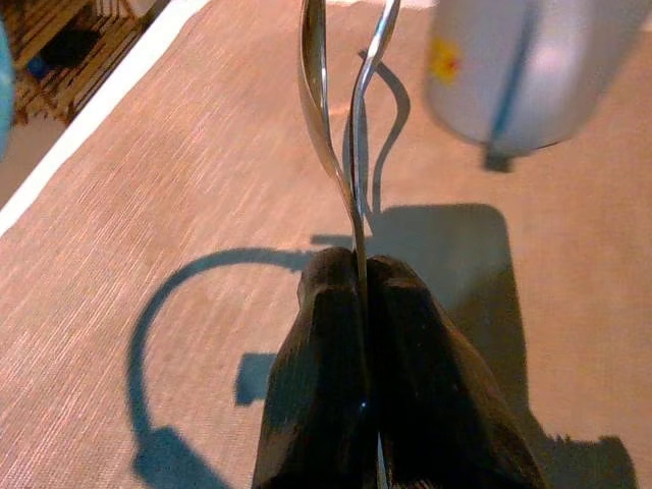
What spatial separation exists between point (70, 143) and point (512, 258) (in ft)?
0.69

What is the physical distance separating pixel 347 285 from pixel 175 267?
98 mm

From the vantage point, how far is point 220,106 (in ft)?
0.69

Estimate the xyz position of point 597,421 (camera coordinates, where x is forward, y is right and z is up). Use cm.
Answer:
(12.0, 7.9, -5.3)

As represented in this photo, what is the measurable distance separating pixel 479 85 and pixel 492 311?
83 millimetres

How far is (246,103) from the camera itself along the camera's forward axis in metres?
0.21

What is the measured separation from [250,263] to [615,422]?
0.12 m

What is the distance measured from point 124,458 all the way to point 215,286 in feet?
0.19

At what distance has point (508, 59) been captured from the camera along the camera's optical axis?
0.457 feet

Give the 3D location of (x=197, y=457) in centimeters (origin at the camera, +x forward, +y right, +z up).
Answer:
(11.9, -3.7, -6.3)

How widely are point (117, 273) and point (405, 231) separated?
0.11m

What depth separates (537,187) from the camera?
0.537ft

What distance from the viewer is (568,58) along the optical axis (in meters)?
0.12

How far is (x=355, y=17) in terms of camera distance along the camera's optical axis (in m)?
0.25

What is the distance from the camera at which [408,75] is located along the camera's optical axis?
209 millimetres

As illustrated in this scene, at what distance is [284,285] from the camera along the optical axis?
0.483ft

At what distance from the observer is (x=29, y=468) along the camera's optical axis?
0.12 metres

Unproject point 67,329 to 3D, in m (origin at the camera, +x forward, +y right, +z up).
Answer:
(0.146, -0.091, -0.032)
